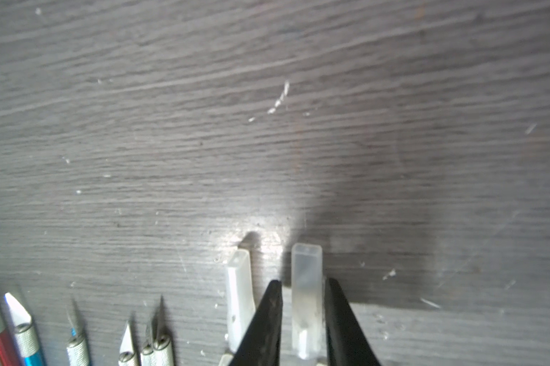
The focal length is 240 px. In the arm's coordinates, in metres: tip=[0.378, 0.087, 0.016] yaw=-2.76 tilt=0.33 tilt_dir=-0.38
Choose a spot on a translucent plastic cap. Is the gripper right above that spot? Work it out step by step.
Translucent plastic cap: pixel (306, 263)
Going straight down, the gripper lands at: (310, 289)
Error right in the picture: about -0.002 m
Error up in the picture: about 0.012 m
Picture right, in the arm's axes = (cos(yaw), sin(yaw)) = (cos(-2.76), sin(-2.76)) = (-0.928, -0.372)
Picture up, in the arm's axes = (-sin(yaw), cos(yaw)) = (0.372, -0.928)
Move = error right * picture right + error up * picture up = -0.002 * (-0.928, -0.372) + 0.012 * (0.372, -0.928) = (0.006, -0.010) m
New position = tip + move = (0.378, 0.087) + (0.006, -0.010) = (0.384, 0.077) m
Distance to move = sqrt(0.006^2 + (-0.010)^2) = 0.012 m
Lined up (within 0.02 m)? 0.012 < 0.02, so yes
